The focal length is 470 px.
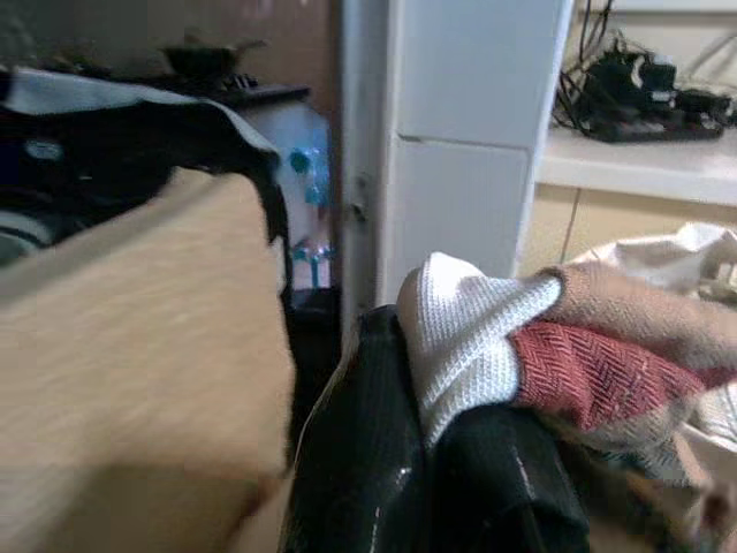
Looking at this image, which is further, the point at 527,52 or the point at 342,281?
the point at 342,281

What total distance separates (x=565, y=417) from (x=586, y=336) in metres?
0.01

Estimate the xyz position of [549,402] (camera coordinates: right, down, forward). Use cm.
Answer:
(2.3, 1.6, 6.1)

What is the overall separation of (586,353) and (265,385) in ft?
1.05

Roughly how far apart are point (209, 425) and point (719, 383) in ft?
0.90

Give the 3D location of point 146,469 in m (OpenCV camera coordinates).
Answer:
(-0.115, 0.094, 0.234)

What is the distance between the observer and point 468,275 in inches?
3.03

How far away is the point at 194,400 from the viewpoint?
0.27 m

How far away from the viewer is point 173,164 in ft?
1.16

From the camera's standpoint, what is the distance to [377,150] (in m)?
0.42

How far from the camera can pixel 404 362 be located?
0.07 metres

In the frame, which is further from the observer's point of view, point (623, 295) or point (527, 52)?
point (527, 52)

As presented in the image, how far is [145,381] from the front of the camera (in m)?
0.23

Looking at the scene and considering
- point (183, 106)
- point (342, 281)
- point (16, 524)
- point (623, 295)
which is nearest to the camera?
point (623, 295)

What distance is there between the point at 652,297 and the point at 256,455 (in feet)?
1.10

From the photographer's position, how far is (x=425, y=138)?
0.41 metres

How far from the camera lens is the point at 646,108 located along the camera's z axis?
2.584 ft

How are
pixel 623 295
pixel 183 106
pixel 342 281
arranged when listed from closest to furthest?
pixel 623 295, pixel 183 106, pixel 342 281

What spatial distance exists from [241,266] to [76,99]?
0.22m

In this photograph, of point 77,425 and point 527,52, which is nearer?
point 77,425

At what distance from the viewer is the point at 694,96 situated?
778 millimetres

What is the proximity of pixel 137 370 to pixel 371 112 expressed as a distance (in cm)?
28.9

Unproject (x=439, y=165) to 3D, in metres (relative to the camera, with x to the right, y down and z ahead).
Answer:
(0.060, -0.107, 0.423)
